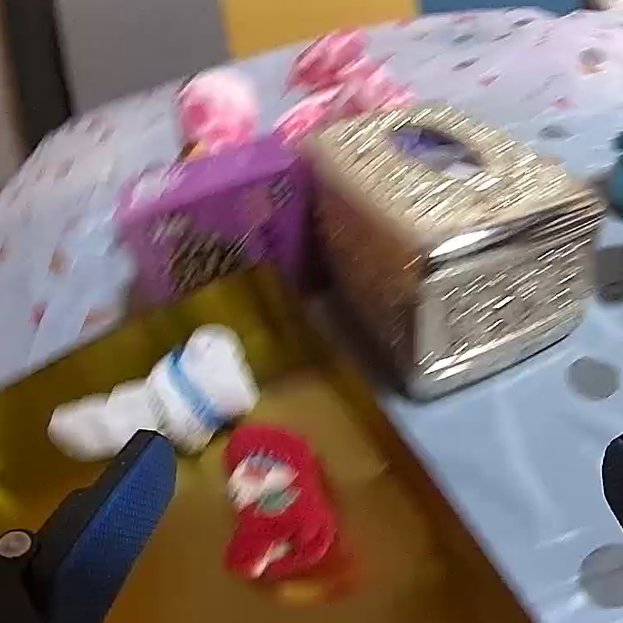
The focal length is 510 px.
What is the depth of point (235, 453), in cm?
23.8
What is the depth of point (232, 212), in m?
0.304
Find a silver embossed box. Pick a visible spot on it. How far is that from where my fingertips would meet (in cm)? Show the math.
Where the fingertips would meet: at (387, 416), depth ≈ 13.1 cm
Silver embossed box: at (459, 237), depth ≈ 22.5 cm
Forward = object depth − fingertip depth = 22.5 − 13.1 = 9.4 cm
Right of the fingertips ≈ 3.2 cm
Down from the fingertips ≈ -5.5 cm
Distance = √(forward² + right² + down²) = √(9.4² + 3.2² + (-5.5)²) = 11.4 cm
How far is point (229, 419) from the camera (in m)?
0.266
